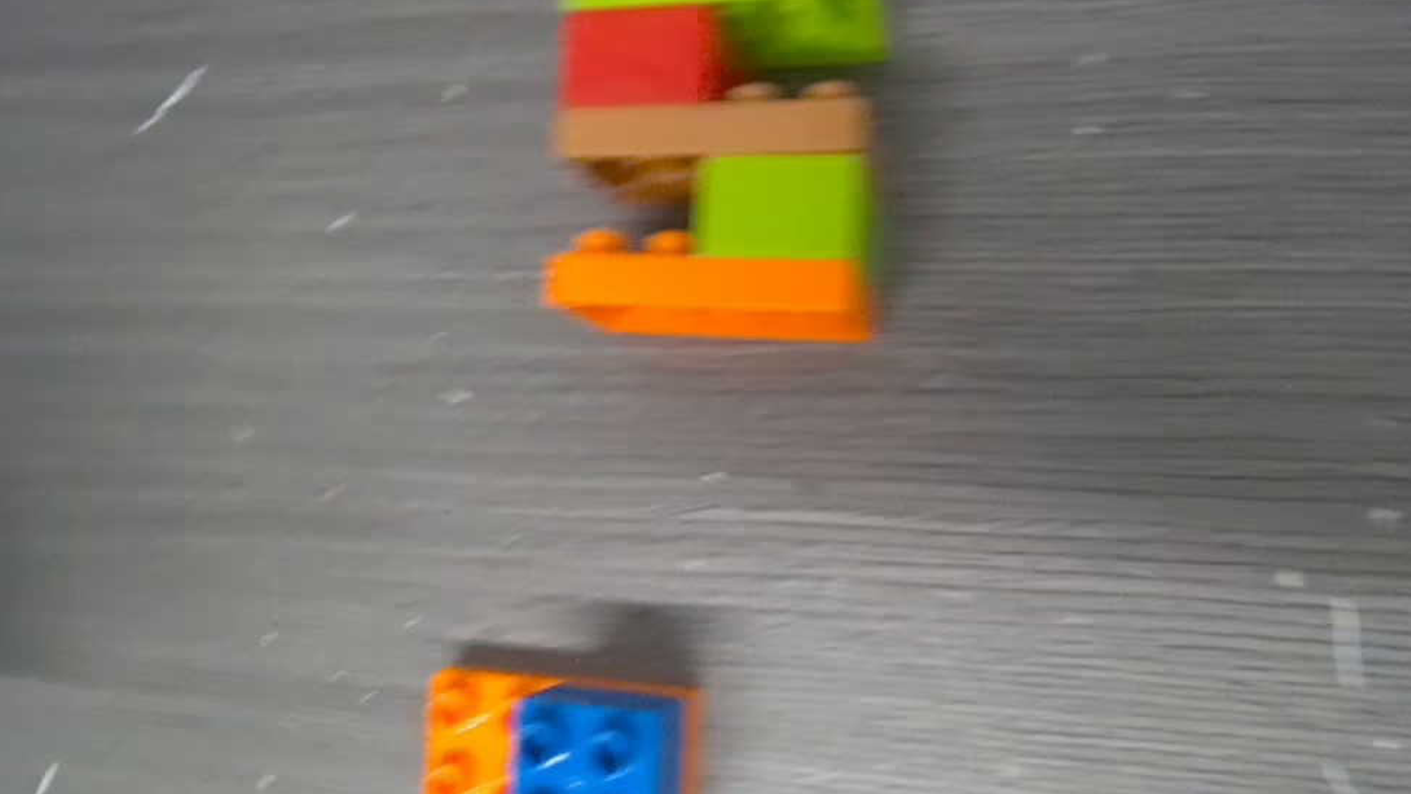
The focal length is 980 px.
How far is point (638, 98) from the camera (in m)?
0.198
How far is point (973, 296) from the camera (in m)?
0.214
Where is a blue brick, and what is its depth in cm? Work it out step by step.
Pixel: (597, 742)
Edges: (513, 776), (677, 786)
Apparent span = √((677 - 513)² + (786 - 776)²) = 164 px
Physical span ≈ 3.4 cm
Distance from the camera = focal length · physical span / apparent span = 980 · 3.4 / 164 = 20.3 cm
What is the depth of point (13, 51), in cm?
27.2
